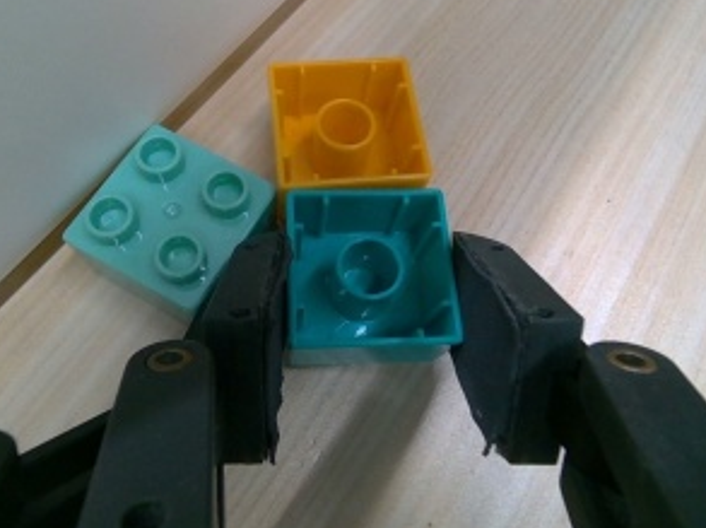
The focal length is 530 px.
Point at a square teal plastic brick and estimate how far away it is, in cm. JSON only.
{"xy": [177, 206], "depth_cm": 10.5}
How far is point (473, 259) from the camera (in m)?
0.084
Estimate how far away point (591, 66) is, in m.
0.151
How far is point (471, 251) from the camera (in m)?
0.086
